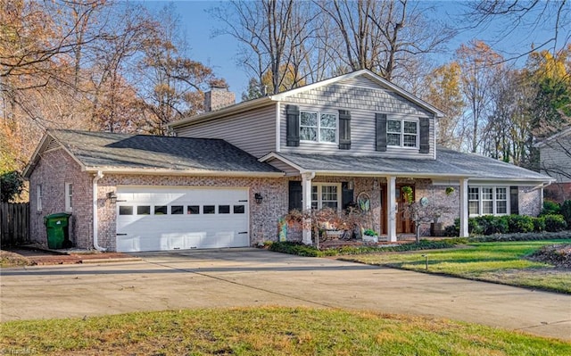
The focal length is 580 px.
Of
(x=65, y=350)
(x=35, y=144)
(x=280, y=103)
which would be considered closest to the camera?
(x=65, y=350)

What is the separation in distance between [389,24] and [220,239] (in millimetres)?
21192

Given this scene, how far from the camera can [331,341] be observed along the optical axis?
255 inches

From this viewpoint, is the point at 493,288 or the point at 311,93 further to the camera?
the point at 311,93

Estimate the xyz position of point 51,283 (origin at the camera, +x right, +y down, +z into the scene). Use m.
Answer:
(-4.56, 2.05, 11.23)

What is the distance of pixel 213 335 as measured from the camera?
262 inches

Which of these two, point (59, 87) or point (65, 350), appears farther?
point (59, 87)

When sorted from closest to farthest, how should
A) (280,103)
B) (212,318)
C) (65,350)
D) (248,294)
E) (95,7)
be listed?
(65,350) → (212,318) → (248,294) → (95,7) → (280,103)

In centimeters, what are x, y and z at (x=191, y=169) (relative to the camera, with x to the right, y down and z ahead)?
(-297, -28, 1819)

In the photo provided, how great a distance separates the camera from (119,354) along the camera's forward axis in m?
5.91

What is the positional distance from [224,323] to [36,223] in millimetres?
16428

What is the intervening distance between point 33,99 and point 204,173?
5.45 m

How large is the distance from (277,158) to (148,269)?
7651mm

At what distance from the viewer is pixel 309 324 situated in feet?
23.8

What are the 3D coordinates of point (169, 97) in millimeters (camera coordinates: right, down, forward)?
(-7464, -5148, 37000)

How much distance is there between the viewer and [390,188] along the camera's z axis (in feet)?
68.0

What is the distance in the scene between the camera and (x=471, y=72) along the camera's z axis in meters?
38.3

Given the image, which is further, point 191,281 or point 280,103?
point 280,103

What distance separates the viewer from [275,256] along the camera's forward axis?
17.0 m

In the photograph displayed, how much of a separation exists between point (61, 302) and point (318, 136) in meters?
14.0

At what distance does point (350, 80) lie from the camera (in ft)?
73.7

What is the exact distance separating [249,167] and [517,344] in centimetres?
1386

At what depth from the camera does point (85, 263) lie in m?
14.6
